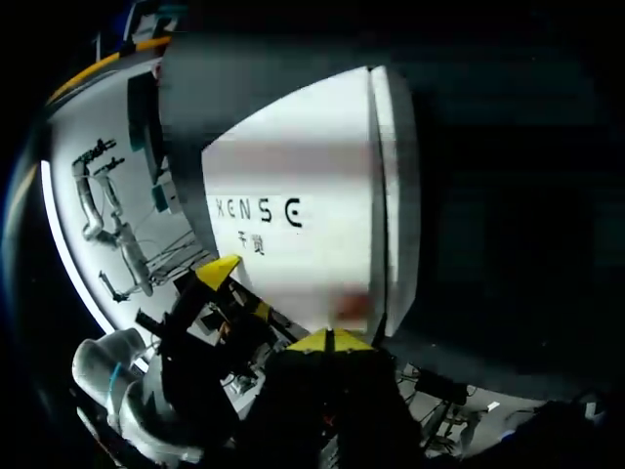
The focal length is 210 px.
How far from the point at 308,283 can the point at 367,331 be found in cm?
4.3

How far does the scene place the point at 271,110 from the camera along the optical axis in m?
0.085

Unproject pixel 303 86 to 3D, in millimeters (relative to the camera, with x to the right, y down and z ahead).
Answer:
(-17, -118, 111)

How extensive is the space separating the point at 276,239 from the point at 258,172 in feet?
0.138

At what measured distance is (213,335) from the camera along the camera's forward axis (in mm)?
3130

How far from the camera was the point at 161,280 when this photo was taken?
1305 mm

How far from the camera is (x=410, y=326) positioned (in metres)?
0.162

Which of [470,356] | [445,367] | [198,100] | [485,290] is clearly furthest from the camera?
[198,100]

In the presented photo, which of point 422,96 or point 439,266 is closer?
point 422,96

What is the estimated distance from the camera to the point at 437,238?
11.1 cm

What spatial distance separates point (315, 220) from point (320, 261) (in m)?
0.020

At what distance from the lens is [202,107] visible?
0.680ft

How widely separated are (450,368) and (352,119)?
22.0 cm

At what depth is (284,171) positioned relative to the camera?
9.2 centimetres

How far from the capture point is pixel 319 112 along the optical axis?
0.067 m

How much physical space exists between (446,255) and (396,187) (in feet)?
0.221

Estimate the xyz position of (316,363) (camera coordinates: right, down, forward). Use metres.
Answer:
(-0.004, 0.046, 0.074)

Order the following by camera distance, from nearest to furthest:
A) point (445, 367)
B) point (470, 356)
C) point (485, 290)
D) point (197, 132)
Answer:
point (485, 290)
point (470, 356)
point (445, 367)
point (197, 132)

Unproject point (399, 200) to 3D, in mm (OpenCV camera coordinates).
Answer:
(29, -20, 76)

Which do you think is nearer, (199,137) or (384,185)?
(384,185)

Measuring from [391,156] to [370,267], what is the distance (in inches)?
1.83

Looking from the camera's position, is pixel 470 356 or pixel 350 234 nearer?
pixel 350 234

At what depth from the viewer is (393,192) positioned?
7.5cm
